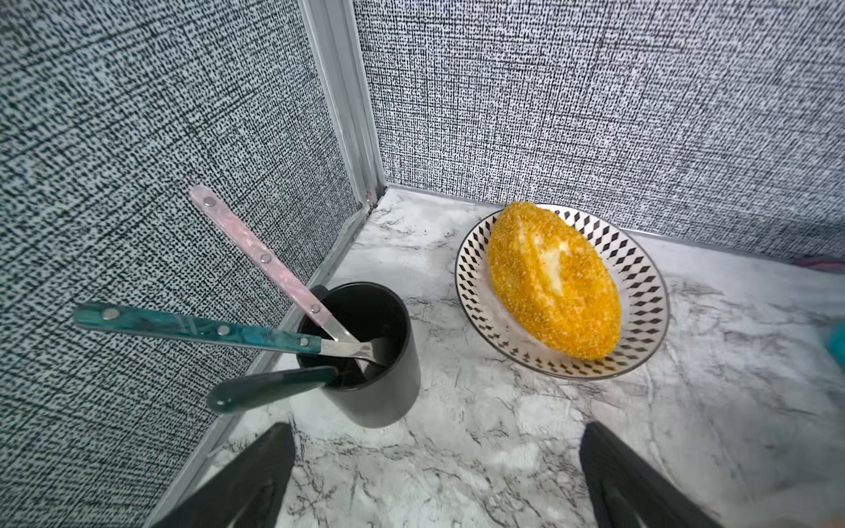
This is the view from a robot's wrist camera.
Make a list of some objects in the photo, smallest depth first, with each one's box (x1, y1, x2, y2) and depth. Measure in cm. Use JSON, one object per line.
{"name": "black cup", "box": [297, 282, 420, 428], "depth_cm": 24.3}
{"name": "yellow bread", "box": [488, 202, 621, 359], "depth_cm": 25.5}
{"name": "patterned plate", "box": [455, 204, 669, 380], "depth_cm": 29.5}

